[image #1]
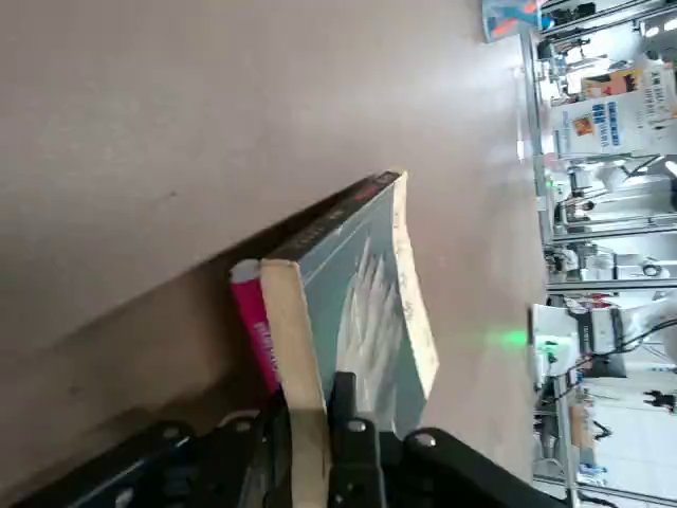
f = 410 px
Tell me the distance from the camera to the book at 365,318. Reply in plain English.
8.0 inches.
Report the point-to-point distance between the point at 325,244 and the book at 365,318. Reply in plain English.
Roughly 2.4 inches.
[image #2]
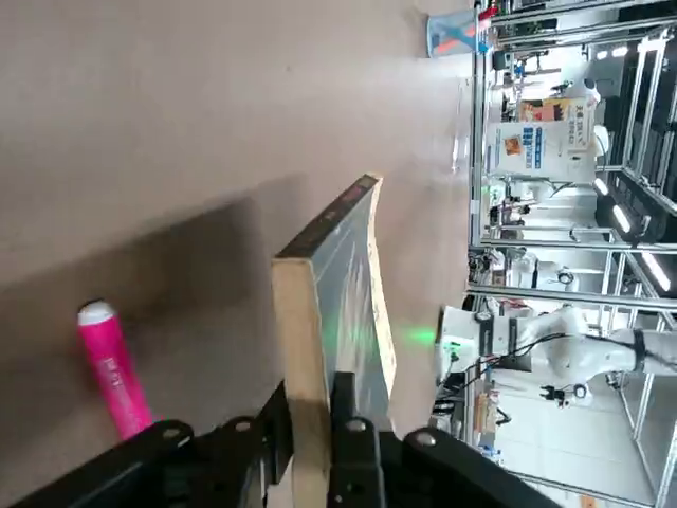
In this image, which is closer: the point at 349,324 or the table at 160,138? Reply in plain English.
The closer one is the point at 349,324.
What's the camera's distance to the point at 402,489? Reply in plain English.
It's 3.1 inches away.
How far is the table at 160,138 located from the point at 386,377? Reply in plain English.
Looks like 7.8 inches.
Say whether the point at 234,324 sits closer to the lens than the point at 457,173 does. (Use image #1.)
Yes.
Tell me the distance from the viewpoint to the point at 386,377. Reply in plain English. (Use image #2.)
Around 10.6 inches.
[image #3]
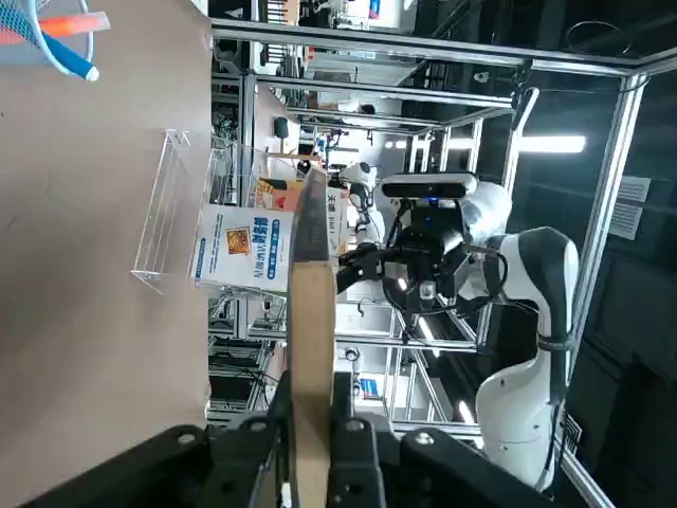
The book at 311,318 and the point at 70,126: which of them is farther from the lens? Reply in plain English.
The point at 70,126.
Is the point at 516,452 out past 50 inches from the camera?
No.
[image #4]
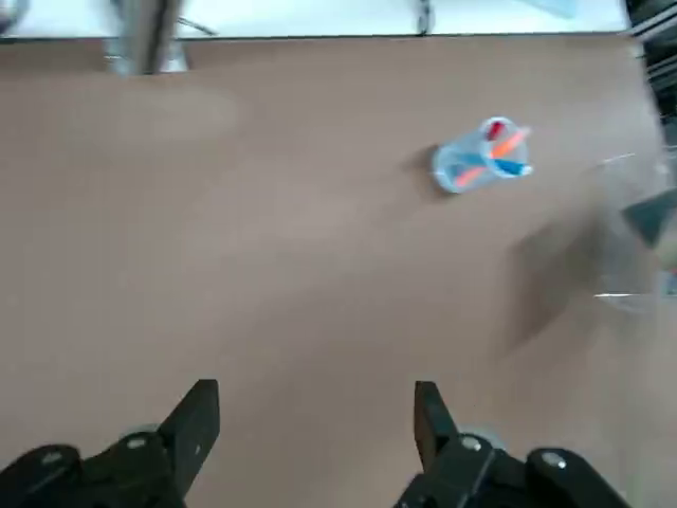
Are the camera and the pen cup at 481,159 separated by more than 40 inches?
No.
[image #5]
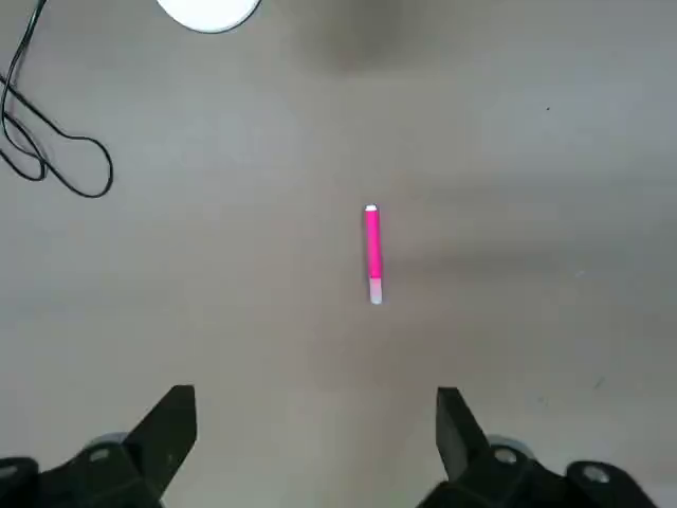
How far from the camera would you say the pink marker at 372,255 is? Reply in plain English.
I'd say 21.5 inches.
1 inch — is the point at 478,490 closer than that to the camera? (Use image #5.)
No.
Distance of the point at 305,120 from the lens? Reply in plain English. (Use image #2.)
That's 14.9 inches.
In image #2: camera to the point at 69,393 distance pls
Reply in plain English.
It's 7.3 inches away.
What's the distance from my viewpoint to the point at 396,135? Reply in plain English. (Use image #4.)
That's 24.2 inches.
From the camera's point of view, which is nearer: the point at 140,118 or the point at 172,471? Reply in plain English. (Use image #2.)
The point at 172,471, it seems.
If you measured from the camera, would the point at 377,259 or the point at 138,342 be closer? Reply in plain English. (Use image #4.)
I'd say the point at 138,342.
